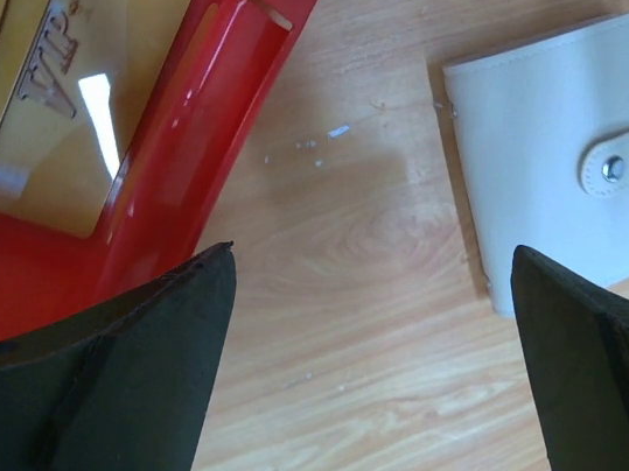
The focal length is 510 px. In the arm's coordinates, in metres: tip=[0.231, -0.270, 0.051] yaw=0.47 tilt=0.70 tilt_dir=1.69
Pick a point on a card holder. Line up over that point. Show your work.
Card holder: pixel (558, 127)
Where the gripper would land: (340, 216)
Offset right in the image ≈ 0.075 m
Offset up in the image ≈ 0.035 m
Image right, in the arm's axes = (cos(yaw), sin(yaw)) = (cos(0.47), sin(0.47)) = (0.892, 0.453)
Image up, in the arm's axes = (-sin(yaw), cos(yaw)) = (-0.453, 0.892)
Move = offset right × image right + offset up × image up = 0.075 × (0.892, 0.453) + 0.035 × (-0.453, 0.892) = (0.051, 0.065) m
Target = tip + move = (0.231, -0.270) + (0.051, 0.065) = (0.282, -0.205) m
Distance to move = √(0.051² + 0.065²) = 0.083 m
Lined up before the move (within 0.02 m)? 0.083 ≥ 0.02, so no
